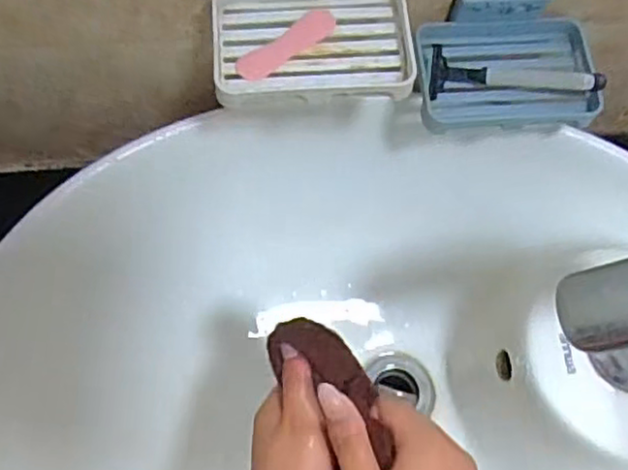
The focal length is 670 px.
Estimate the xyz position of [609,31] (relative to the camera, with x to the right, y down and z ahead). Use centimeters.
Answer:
(23.2, -16.0, 52.4)

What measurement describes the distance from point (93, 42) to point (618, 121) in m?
0.505

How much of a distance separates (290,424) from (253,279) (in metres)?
0.243

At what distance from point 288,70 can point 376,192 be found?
0.590ft

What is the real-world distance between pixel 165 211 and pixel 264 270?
4.11 inches

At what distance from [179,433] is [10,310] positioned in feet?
0.551

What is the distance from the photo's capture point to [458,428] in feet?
1.814

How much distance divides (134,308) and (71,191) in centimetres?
10.7

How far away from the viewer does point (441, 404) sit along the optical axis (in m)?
0.578

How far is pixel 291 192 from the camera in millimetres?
570

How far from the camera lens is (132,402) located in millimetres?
522

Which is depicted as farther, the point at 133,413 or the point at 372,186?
the point at 372,186

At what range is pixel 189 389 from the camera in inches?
21.73

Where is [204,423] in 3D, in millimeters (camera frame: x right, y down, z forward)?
(-89, 154, 555)

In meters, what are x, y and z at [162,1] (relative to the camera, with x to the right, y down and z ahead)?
(-0.104, -0.160, 0.451)

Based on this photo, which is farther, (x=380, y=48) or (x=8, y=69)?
(x=8, y=69)

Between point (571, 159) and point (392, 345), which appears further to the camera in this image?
point (392, 345)

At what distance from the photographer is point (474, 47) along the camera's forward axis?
48.7 centimetres

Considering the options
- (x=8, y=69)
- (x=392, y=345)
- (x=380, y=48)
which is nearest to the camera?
(x=380, y=48)

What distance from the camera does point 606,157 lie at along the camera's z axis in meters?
0.522

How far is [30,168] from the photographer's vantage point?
65.3cm

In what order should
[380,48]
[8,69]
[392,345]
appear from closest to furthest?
[380,48], [8,69], [392,345]

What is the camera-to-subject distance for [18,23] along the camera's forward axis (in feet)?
1.531
